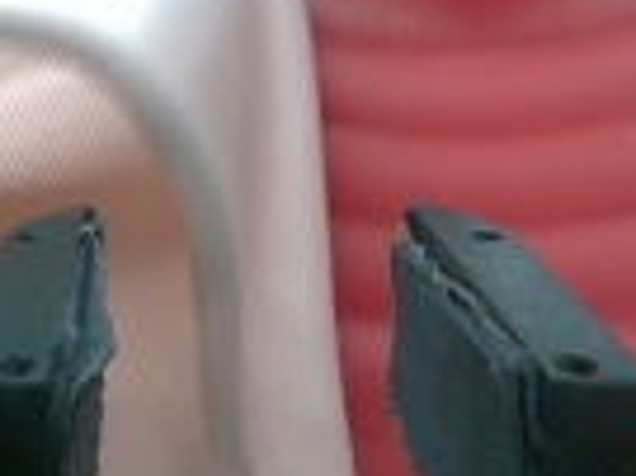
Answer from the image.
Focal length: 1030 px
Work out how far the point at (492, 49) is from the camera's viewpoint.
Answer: The depth of the point at (492, 49) is 19.8 centimeters.
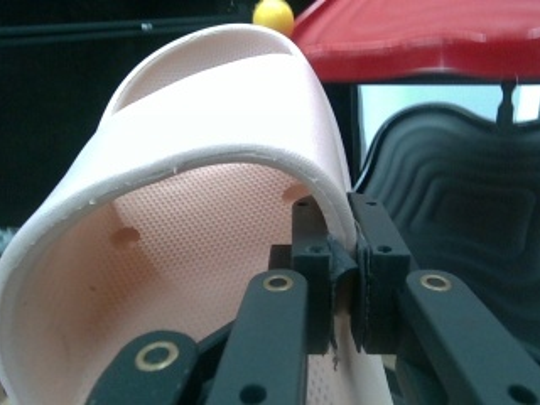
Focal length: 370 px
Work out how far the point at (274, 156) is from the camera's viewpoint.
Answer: The depth of the point at (274, 156) is 8.2 centimeters.
